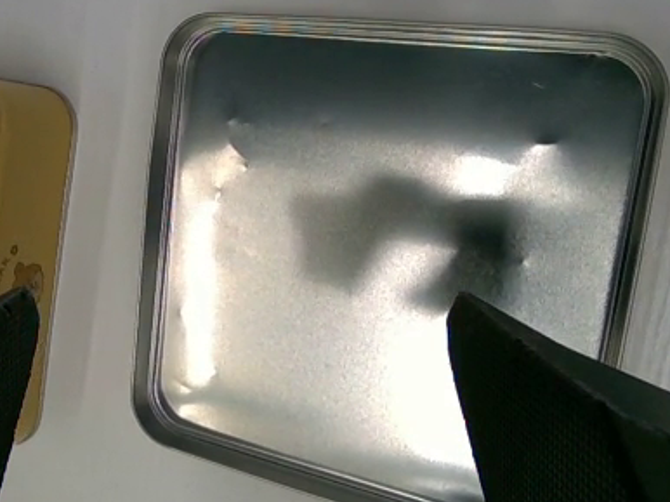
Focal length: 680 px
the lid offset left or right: 5.5 cm right
